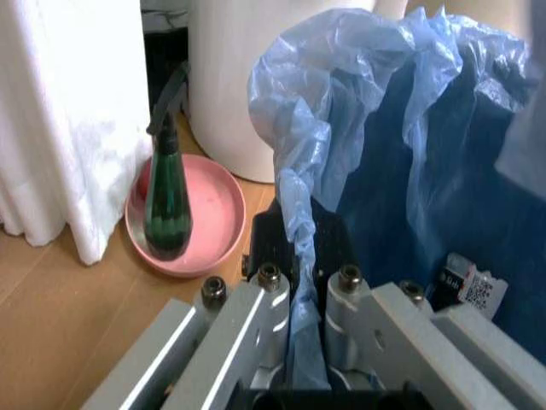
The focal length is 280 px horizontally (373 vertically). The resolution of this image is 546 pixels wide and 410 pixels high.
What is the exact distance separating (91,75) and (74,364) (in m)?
0.279

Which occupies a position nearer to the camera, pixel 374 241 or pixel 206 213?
pixel 374 241

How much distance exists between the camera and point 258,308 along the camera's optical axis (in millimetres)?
81

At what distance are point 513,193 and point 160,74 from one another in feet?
2.274

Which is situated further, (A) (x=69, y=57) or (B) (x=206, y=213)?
(B) (x=206, y=213)

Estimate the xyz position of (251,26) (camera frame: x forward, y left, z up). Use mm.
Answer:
(437, 31, 214)

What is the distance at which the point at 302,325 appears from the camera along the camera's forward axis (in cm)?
9.5

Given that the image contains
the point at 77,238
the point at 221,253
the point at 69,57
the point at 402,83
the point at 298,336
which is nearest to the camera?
the point at 298,336

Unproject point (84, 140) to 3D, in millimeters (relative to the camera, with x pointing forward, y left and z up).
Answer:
(345, 235, 62)

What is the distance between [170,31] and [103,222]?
1.434ft

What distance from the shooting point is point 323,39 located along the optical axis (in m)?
0.117

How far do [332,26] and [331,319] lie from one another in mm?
89

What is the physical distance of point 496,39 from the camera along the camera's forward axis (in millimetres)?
153

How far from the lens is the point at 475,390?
56 millimetres

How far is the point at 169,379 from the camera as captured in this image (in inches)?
2.77

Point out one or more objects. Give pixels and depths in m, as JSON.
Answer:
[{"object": "dark green spray bottle", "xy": [166, 206], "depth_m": 0.404}, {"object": "pink dish", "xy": [201, 218], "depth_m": 0.515}, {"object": "bag", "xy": [302, 229], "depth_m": 0.103}]

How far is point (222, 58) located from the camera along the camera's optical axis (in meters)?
0.487

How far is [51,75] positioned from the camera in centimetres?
27.7
